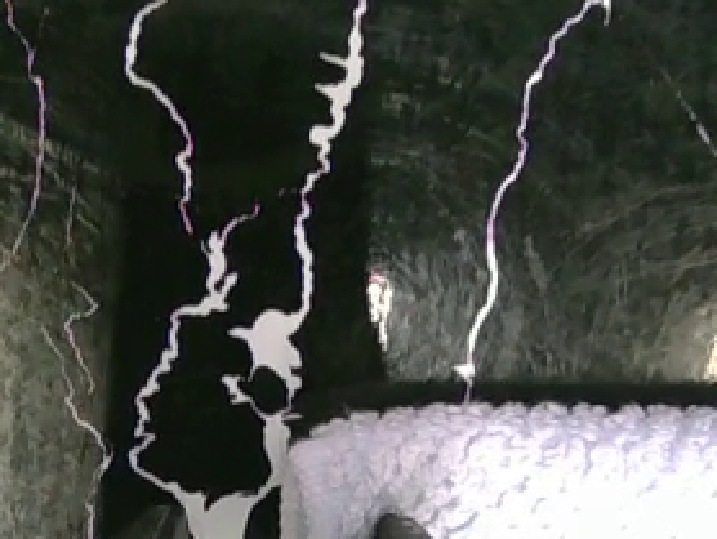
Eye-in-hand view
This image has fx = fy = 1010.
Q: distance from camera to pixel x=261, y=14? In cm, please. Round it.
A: Around 14 centimeters
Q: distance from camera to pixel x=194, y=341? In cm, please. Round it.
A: Around 14 centimeters
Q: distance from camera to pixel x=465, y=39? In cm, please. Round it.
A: Around 14 centimeters
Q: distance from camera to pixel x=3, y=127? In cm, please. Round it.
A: Around 13 centimeters
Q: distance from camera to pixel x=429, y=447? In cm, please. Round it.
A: Around 15 centimeters
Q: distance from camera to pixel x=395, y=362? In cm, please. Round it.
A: Around 15 centimeters
